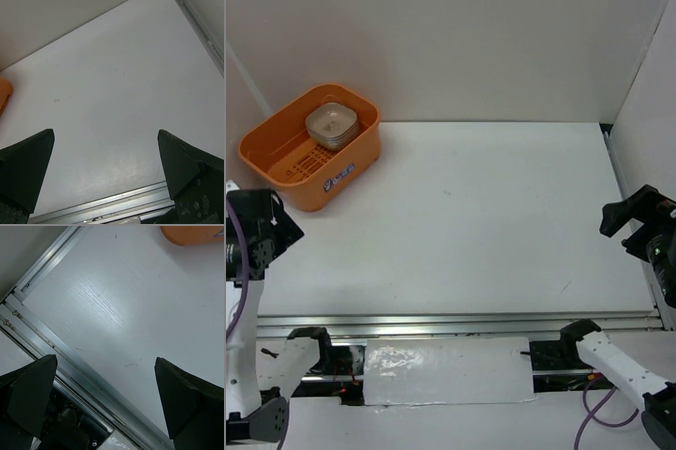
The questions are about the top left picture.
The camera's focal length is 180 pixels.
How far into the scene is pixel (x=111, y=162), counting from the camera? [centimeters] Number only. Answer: 56.0
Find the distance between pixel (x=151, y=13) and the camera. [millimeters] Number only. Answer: 682
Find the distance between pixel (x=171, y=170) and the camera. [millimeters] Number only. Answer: 118
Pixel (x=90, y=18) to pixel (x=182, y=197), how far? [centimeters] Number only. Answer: 83.6
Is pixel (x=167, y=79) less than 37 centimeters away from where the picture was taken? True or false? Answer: false
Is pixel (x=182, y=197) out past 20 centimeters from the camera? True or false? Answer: false
